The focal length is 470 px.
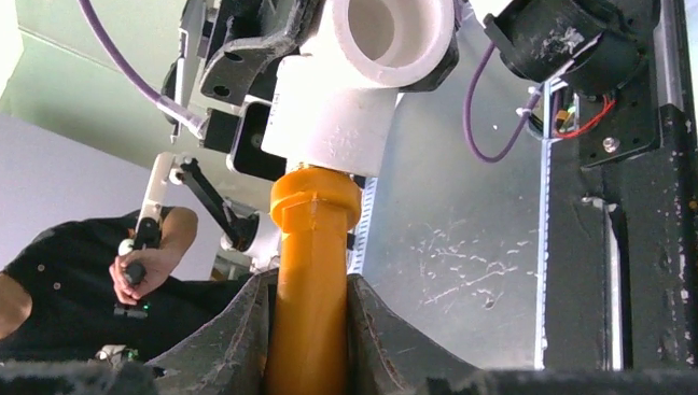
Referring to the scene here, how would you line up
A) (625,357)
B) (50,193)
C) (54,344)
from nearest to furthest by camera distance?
(625,357)
(54,344)
(50,193)

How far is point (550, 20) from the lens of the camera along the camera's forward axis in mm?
409

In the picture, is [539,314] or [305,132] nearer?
[305,132]

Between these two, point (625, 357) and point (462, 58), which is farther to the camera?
point (462, 58)

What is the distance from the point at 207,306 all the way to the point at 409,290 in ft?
1.925

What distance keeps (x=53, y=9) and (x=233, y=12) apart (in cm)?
160.9

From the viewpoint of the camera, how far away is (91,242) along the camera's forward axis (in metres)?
1.015

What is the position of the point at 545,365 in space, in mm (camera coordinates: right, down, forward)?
(181, 156, 435)

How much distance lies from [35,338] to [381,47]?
103.6 cm

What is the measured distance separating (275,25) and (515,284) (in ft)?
1.426

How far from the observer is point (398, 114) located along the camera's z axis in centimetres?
86.4

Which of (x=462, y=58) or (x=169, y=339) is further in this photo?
(x=169, y=339)

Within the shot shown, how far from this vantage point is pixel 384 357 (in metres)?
0.077

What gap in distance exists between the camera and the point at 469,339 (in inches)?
20.59

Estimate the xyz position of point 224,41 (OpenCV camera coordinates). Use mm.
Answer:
(-53, -66, 196)

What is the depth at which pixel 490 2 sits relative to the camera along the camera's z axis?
439mm

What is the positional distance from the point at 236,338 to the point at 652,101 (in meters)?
0.476

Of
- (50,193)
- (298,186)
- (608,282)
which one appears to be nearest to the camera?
(298,186)

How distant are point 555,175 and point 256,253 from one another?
0.678 meters

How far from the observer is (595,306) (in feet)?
1.374

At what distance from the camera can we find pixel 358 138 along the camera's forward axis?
0.455 ft

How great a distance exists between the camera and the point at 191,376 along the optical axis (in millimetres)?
66

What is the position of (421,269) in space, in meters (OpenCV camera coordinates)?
(0.098, 0.099, 0.639)
